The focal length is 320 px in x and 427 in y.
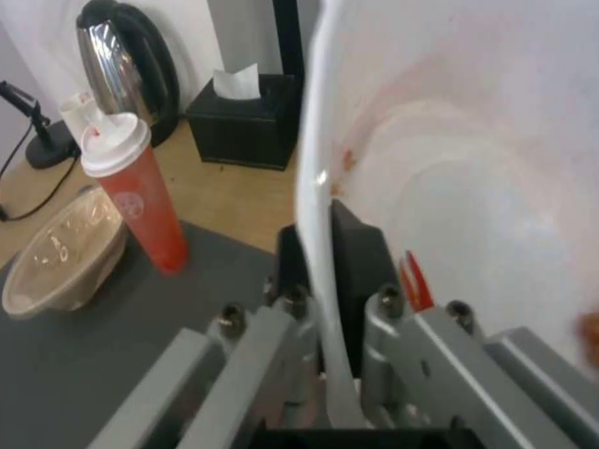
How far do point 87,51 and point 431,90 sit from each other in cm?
73.3

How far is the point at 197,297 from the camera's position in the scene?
48.3 centimetres

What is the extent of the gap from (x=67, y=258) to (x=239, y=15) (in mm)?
495

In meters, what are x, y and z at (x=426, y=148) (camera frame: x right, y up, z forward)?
(0.078, 0.035, 0.191)

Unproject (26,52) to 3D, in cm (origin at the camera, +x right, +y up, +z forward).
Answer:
(-88.3, 41.9, 100.1)

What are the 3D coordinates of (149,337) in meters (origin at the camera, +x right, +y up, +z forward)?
(-0.218, -0.124, 0.455)

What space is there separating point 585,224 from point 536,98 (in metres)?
0.063

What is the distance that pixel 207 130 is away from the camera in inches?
24.86

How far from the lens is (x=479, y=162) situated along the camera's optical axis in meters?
0.195

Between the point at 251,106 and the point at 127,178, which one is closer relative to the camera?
the point at 127,178

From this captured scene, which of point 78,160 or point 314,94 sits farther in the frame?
point 78,160

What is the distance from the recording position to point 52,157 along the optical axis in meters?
0.775

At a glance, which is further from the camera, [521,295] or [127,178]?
[127,178]

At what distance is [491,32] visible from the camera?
170 millimetres

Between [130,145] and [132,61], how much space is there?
36.3cm

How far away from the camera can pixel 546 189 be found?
0.190m

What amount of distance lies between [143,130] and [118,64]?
339 millimetres

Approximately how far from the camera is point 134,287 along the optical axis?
511 millimetres

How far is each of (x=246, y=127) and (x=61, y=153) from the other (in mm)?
532

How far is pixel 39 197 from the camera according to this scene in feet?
2.345

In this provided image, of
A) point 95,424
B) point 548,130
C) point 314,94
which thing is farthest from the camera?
point 95,424

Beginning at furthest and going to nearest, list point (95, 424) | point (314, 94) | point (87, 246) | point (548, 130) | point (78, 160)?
point (78, 160) → point (87, 246) → point (95, 424) → point (548, 130) → point (314, 94)

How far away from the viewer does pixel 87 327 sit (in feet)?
1.577
